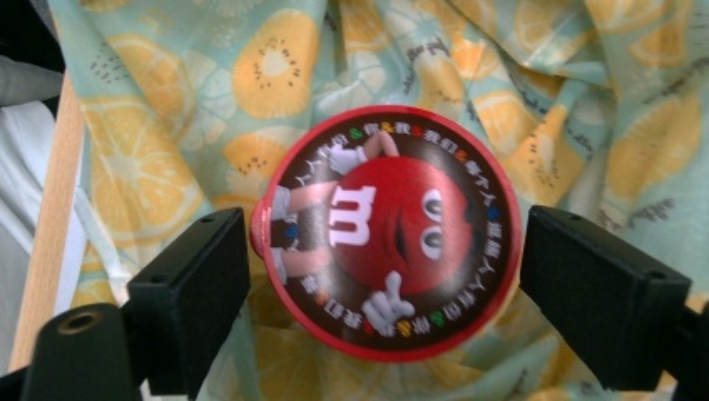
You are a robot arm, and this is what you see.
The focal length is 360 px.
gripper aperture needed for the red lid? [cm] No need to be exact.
6cm or so.

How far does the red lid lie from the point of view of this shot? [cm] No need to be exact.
It's about 9cm away.

